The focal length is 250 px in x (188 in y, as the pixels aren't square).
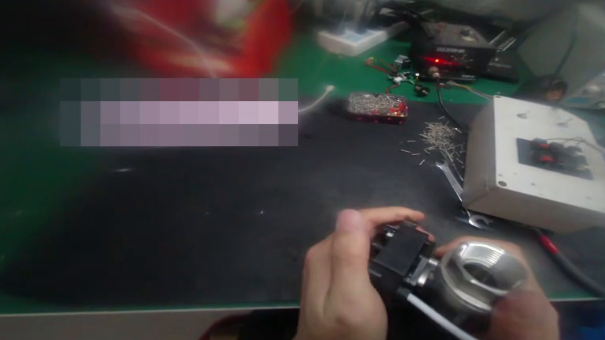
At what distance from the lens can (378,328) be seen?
0.447 feet

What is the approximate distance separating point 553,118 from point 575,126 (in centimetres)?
2.7

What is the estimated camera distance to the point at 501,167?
0.673 ft

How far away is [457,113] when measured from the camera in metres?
0.359

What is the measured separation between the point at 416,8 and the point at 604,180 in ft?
2.506

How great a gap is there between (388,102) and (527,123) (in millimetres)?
193

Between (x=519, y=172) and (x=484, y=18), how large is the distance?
2.438 ft

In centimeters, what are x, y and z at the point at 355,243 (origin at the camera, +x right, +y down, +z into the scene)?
(3.0, 5.5, 14.1)

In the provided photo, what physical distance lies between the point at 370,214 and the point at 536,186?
0.164 m

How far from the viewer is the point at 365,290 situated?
13.5cm

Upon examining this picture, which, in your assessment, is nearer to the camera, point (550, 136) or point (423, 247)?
point (423, 247)

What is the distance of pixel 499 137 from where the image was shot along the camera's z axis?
229 mm

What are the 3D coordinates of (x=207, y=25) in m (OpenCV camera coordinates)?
(-0.152, -0.315, 0.433)

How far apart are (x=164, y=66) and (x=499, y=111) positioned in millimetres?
481

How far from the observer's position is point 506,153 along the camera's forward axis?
215mm

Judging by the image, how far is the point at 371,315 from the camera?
13.2 cm

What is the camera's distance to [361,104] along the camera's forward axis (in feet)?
1.178

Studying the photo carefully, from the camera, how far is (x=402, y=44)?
0.481 m

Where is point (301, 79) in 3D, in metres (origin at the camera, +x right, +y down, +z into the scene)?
(-0.002, -0.210, 0.432)
